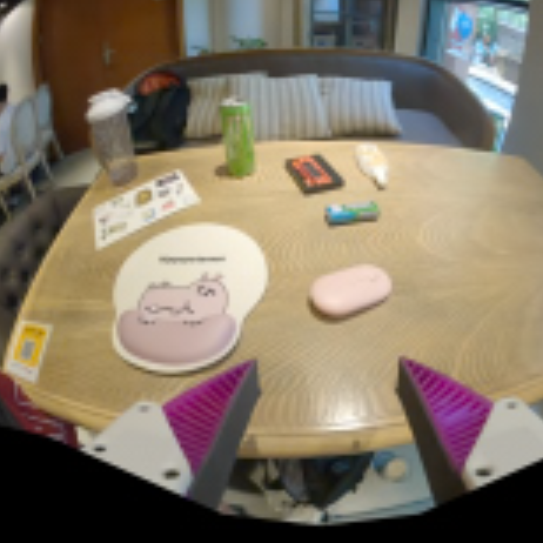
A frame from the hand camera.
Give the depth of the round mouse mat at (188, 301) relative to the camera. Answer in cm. About 38.9cm.
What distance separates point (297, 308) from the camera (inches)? About 14.6in.
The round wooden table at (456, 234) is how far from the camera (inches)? About 17.0in.
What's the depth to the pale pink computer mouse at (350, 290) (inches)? About 14.0in.
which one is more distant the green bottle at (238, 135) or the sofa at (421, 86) The sofa.
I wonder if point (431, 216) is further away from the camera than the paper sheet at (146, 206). No.
